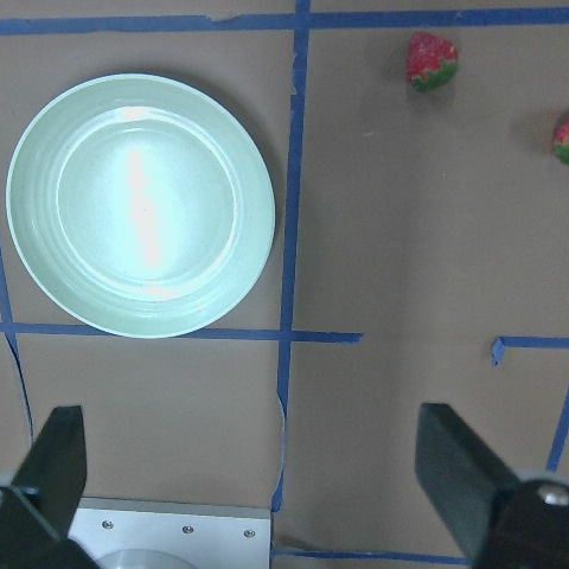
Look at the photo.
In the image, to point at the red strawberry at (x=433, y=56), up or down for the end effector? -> Up.
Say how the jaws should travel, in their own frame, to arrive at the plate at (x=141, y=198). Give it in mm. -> Left: 68 mm, up: 47 mm, forward: 269 mm.
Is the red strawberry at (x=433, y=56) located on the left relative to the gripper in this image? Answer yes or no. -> No.
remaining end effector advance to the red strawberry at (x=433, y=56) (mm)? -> About 219 mm.
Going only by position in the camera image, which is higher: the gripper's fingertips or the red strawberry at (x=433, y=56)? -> The red strawberry at (x=433, y=56).
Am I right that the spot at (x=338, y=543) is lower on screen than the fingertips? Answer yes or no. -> Yes.
